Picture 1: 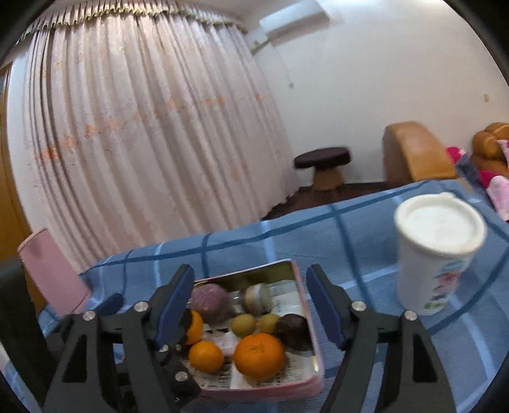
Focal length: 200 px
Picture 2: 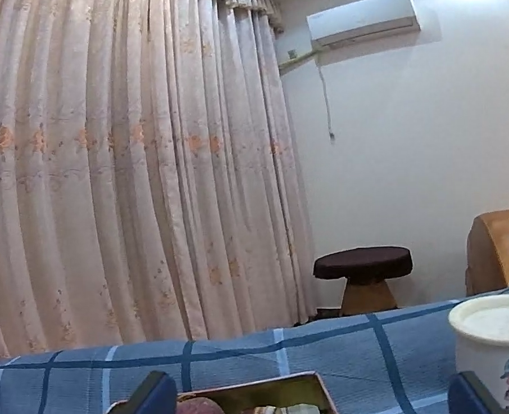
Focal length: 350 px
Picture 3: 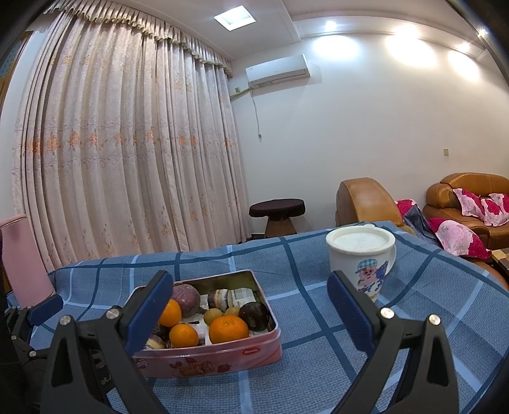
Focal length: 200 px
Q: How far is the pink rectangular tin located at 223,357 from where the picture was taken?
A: approximately 0.15 meters
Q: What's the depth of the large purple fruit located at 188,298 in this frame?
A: approximately 0.25 meters
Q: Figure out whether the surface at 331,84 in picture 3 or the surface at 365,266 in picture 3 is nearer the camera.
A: the surface at 365,266 in picture 3
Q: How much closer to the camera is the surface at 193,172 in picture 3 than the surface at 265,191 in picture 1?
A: 0.31 meters
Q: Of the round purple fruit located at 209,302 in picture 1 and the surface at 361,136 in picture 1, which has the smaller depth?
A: the round purple fruit located at 209,302 in picture 1
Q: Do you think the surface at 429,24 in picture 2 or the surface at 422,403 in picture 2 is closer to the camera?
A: the surface at 422,403 in picture 2
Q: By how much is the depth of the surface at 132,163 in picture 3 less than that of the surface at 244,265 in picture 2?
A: 0.83 meters
